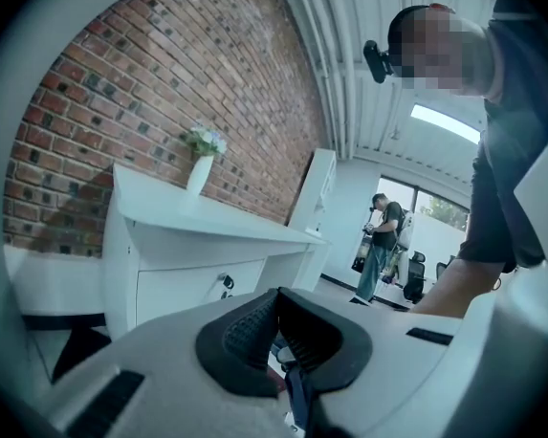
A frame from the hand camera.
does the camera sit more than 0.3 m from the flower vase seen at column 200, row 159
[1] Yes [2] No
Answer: [1]
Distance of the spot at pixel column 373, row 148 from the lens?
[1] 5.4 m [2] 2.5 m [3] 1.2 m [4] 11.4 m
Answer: [2]
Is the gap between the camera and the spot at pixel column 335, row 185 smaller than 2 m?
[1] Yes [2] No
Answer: [2]
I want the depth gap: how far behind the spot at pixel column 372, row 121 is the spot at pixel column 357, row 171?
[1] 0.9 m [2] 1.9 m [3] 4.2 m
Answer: [1]
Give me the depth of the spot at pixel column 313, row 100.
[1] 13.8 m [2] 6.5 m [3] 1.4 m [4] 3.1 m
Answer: [3]
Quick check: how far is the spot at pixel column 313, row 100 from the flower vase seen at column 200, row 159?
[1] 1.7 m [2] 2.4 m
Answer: [1]
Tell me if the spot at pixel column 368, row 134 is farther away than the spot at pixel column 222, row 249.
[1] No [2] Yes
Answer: [2]
